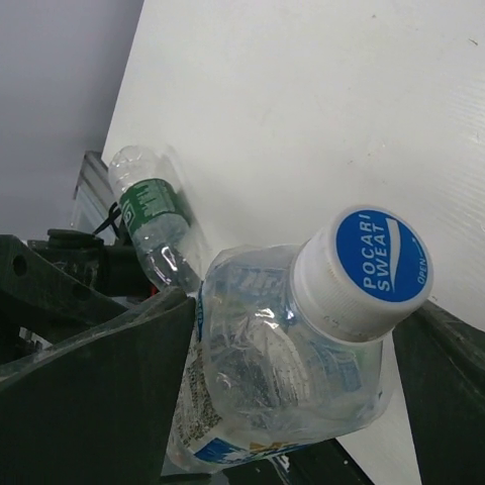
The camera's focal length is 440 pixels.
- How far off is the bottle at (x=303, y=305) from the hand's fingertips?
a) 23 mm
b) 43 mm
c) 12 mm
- b)
